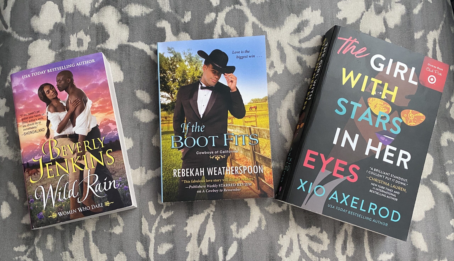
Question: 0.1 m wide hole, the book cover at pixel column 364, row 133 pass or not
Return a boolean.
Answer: false

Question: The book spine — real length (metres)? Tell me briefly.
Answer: close to 0.206 m

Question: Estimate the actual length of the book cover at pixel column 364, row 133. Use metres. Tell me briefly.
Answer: Around 0.208 m, longest side.

